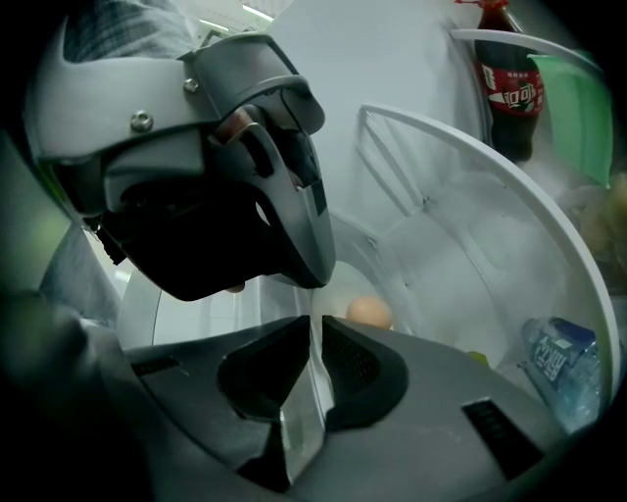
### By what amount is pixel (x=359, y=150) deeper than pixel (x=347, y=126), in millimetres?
29 millimetres

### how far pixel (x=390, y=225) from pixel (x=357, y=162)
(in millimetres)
203 millimetres

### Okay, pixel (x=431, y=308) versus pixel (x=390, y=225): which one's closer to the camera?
pixel (x=431, y=308)

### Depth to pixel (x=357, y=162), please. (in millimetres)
206 millimetres

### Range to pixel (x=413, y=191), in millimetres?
267 millimetres

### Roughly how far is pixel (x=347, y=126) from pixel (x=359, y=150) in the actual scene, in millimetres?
40 millimetres

